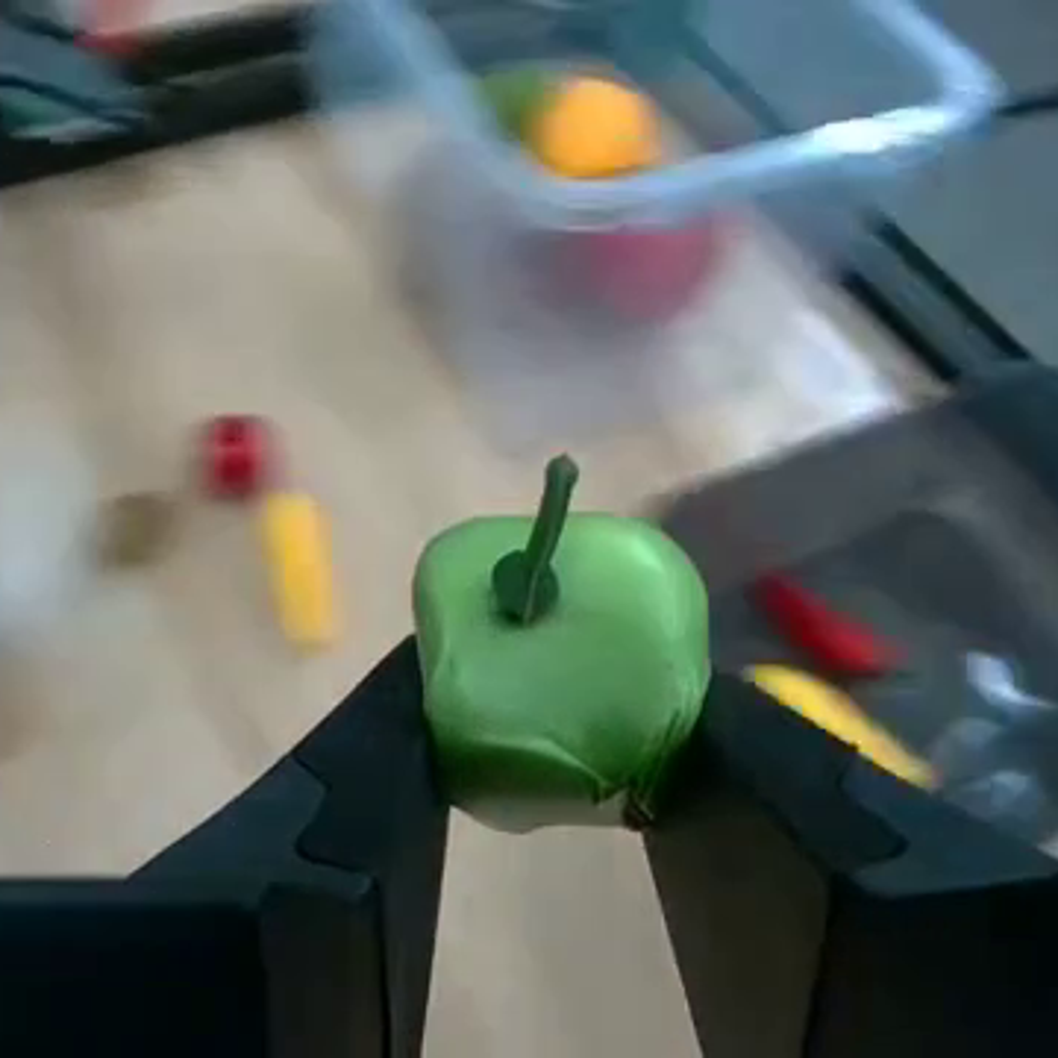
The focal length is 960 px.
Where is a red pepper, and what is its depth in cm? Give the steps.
Location: (847, 650)
Endpoints: (749, 587), (882, 674)
Span in pixels = √((882 - 749)² + (674 - 587)²) = 159 px
True span ≈ 5.6 cm
Distance from the camera = focal length · true span / span in pixels = 960 · 5.6 / 159 = 33.8 cm
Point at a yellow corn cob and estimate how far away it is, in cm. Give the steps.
Location: (292, 515)
Endpoints: (289, 492), (309, 644)
Span in pixels = √((309 - 289)² + (644 - 492)²) = 153 px
True span ≈ 6.0 cm
Distance from the camera = focal length · true span / span in pixels = 960 · 6.0 / 153 = 37.6 cm
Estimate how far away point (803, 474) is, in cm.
32.3
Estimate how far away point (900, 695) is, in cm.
35.6
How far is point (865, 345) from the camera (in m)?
0.455
